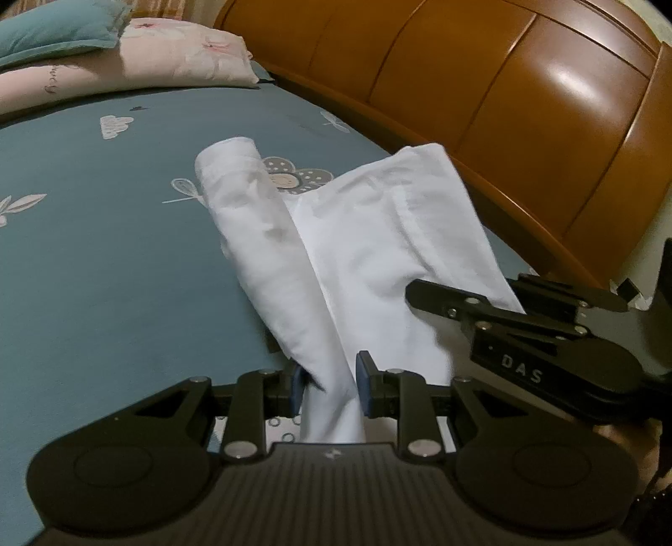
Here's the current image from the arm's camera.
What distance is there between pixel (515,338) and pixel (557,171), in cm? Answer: About 47 centimeters, straight-line.
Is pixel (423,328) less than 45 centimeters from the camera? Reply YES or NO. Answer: YES
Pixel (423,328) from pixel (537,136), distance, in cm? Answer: Just about 47 centimeters.
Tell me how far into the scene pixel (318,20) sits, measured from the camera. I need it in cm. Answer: I'd say 68 centimeters.
